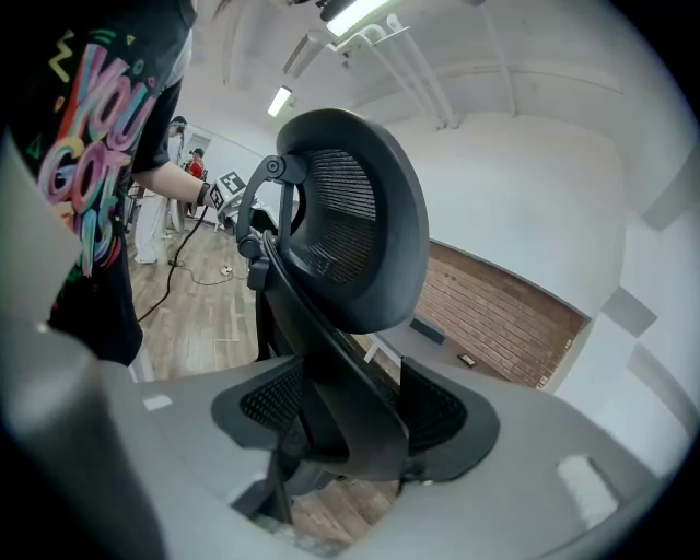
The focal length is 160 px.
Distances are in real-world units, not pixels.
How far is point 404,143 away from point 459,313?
2052mm

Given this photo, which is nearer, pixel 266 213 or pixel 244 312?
pixel 266 213

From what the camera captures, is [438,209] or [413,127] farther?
[413,127]

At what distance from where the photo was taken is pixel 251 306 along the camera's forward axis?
5.288 ft

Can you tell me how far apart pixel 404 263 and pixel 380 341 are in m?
0.752

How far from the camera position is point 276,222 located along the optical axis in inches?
16.55

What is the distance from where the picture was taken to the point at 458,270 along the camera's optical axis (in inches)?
48.11

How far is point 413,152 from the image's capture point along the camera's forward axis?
1.593 metres

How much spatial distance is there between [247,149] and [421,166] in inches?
160.67

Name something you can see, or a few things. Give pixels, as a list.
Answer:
- backrest (351, 218)

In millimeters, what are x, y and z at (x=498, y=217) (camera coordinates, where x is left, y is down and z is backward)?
(-1129, -449, -977)

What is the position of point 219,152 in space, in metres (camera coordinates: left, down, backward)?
(3.080, -2.894, -2.716)

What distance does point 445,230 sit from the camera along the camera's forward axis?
1285mm

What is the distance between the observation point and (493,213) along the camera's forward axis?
1.001m

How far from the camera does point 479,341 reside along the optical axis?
101.4 cm

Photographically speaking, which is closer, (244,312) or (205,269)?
(244,312)

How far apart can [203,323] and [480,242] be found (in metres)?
2.318

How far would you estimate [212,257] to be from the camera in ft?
6.979
